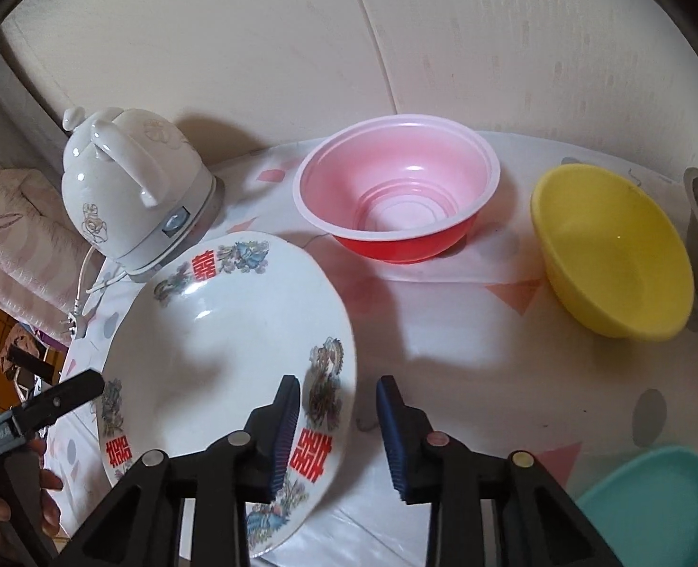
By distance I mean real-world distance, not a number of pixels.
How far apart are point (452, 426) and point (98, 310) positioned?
0.390 meters

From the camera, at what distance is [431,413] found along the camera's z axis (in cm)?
12.4

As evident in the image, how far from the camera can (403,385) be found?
0.443 ft

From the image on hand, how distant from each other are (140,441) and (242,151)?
0.318m

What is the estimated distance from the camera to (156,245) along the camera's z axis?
22.8 centimetres

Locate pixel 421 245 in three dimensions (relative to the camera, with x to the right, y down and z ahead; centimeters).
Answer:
(3.5, -1.8, 13.6)

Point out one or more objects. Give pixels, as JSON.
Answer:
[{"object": "yellow bowl", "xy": [613, 250]}, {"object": "teal plate", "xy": [652, 509]}]

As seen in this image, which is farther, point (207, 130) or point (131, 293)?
point (207, 130)

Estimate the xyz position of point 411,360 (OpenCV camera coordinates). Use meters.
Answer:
(0.032, 0.038, 0.141)

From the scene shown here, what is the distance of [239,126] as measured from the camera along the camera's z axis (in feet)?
0.920

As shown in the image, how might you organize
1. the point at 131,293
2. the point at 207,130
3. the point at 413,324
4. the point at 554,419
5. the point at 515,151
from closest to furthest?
the point at 554,419 < the point at 413,324 < the point at 515,151 < the point at 131,293 < the point at 207,130

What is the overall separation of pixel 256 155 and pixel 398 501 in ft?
1.129

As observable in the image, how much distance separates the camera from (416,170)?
197 millimetres

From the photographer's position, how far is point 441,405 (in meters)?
0.125

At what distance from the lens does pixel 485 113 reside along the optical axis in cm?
22.0

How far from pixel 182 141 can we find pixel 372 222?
209mm

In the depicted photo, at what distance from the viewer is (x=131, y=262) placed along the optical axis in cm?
23.1

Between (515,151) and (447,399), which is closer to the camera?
(447,399)
